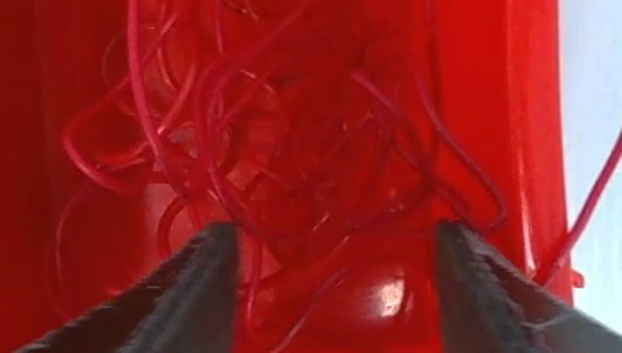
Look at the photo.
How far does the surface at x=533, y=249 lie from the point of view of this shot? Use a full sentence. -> In this image, the depth of the surface at x=533, y=249 is roughly 5.3 inches.
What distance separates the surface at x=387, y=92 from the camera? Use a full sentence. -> From the viewpoint of this photo, the surface at x=387, y=92 is 8.0 inches away.
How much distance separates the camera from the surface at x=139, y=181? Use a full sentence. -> The distance between the lens and the surface at x=139, y=181 is 8.1 inches.
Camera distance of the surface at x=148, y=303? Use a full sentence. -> The camera sees the surface at x=148, y=303 at a depth of 4.0 inches.
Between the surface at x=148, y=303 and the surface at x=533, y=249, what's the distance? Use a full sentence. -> The surface at x=148, y=303 and the surface at x=533, y=249 are 2.7 inches apart.
